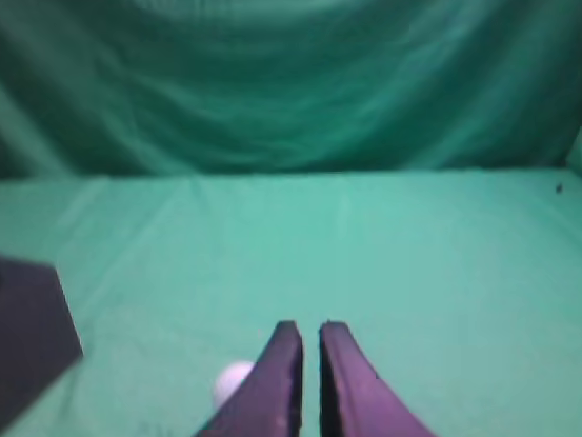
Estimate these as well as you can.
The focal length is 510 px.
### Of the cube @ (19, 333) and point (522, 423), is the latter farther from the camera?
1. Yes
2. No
2. No

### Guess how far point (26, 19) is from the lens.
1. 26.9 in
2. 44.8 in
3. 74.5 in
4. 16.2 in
1. 26.9 in

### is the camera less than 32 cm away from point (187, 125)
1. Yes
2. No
2. No

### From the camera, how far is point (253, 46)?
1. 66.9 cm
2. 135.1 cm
1. 66.9 cm

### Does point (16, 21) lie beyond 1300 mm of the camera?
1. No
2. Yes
1. No

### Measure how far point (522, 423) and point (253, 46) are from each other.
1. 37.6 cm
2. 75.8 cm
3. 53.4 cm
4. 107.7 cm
3. 53.4 cm

